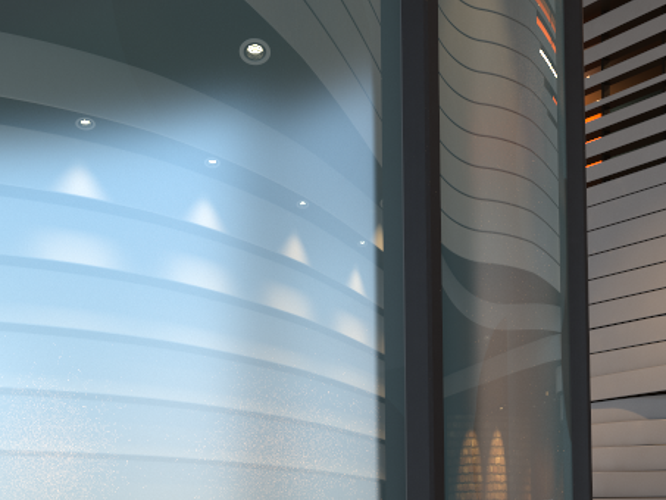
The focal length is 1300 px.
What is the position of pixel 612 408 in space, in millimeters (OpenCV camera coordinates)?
(1981, 1108, 9088)

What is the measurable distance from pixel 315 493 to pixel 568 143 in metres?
0.89

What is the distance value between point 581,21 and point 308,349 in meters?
0.93

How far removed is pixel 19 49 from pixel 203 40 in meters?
0.16

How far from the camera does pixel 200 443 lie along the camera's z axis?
0.94 metres

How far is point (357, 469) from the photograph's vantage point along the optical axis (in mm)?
1074

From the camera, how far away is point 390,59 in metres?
1.20

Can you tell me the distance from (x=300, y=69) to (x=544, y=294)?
1.77 ft

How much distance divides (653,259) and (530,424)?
309 inches

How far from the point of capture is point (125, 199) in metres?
0.94

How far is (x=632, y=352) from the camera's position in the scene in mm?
9051

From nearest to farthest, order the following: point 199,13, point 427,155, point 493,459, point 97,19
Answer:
point 97,19
point 199,13
point 427,155
point 493,459

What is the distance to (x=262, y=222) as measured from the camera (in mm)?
1029

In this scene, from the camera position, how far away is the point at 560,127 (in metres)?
1.71

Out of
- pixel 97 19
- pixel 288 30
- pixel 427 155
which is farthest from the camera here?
pixel 427 155

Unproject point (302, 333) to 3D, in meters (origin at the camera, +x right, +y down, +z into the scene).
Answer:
(-0.02, 0.07, 1.04)

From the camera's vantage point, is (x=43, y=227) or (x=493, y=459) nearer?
(x=43, y=227)

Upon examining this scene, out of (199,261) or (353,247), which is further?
(353,247)

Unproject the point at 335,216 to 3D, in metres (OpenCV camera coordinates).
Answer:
(0.00, -0.03, 1.10)

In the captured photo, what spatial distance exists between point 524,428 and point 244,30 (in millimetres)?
560

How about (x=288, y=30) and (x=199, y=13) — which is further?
(x=288, y=30)

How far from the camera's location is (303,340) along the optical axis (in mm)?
1041

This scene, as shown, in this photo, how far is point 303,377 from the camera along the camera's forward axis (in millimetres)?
1035
